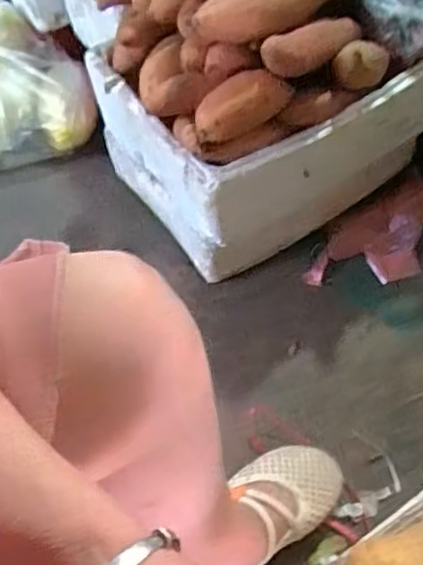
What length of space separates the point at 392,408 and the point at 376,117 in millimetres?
381

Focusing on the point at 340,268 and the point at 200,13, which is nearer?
the point at 200,13

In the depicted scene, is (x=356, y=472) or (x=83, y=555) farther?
(x=356, y=472)

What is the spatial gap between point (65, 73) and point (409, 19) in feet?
2.03

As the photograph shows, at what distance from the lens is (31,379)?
32.7 cm

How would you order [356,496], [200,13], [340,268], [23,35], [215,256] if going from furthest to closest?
1. [23,35]
2. [340,268]
3. [215,256]
4. [356,496]
5. [200,13]

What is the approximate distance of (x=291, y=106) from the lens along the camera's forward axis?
0.70m

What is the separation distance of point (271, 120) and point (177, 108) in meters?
0.12

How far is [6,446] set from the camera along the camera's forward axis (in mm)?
272

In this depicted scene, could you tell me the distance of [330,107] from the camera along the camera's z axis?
0.75 metres

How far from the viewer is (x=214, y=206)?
747mm

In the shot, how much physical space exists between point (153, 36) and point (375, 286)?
1.597ft

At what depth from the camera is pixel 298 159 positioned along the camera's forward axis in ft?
2.45

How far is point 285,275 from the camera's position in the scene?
3.078ft

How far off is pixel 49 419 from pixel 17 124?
826 mm

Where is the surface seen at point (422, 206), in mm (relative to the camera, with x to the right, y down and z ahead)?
(354, -129, 1013)

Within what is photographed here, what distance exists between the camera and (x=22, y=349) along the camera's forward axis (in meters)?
0.33

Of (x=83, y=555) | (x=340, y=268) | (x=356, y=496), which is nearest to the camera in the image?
(x=83, y=555)

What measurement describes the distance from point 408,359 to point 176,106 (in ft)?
1.53

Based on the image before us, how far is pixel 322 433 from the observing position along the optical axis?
791mm

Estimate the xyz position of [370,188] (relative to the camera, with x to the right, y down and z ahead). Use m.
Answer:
(0.260, -0.155, 0.988)

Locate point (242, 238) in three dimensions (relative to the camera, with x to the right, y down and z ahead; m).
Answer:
(0.042, -0.061, 0.828)

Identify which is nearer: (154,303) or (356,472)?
(154,303)
